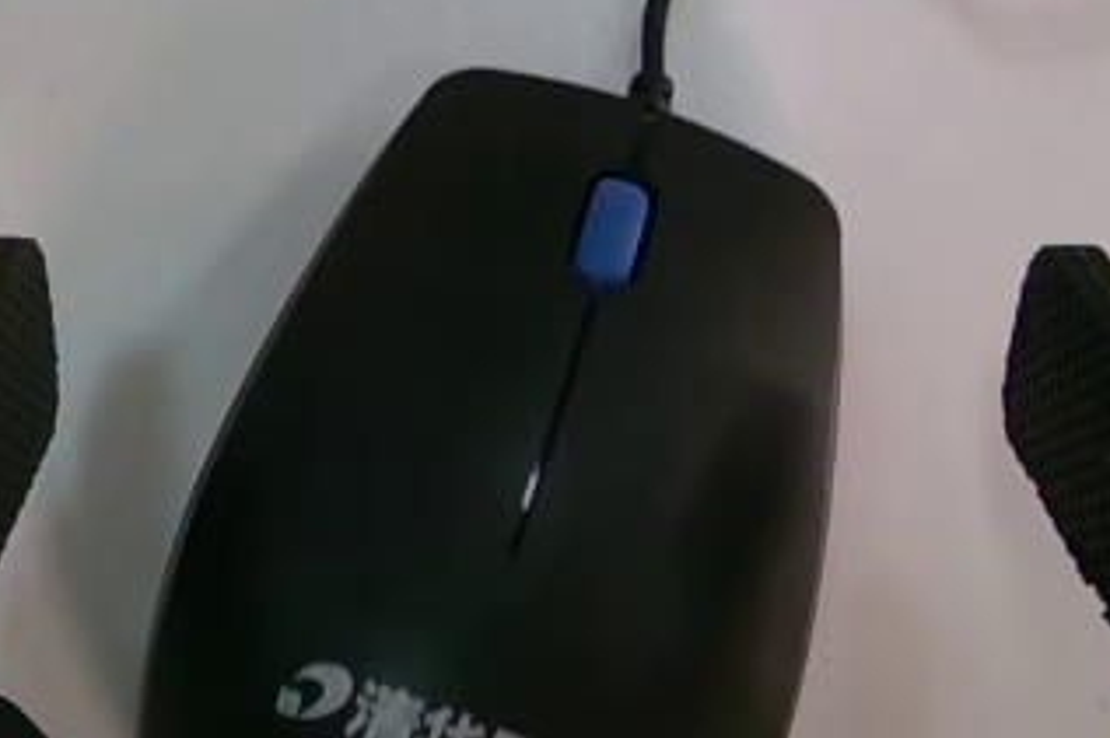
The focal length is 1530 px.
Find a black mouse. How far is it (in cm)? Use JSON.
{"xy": [498, 557], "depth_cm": 14.0}
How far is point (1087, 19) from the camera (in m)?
0.21
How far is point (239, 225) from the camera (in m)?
0.19
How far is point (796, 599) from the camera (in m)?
0.15
